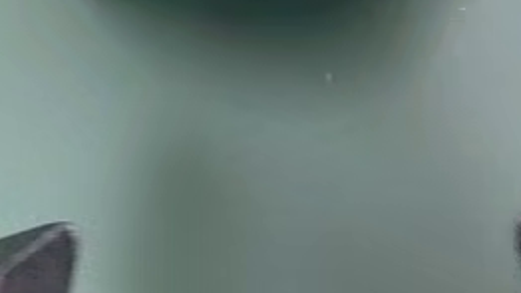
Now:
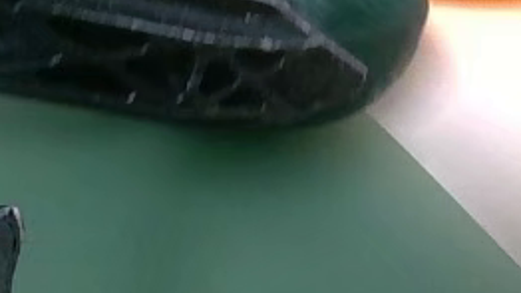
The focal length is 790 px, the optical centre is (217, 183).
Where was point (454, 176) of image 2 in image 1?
out of view
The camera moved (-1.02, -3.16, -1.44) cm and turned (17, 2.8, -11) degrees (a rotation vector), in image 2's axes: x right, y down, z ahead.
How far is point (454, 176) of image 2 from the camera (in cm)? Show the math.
Same point in image 1: out of view, so can't triangulate
Estimated depth ≈ 20.9 cm
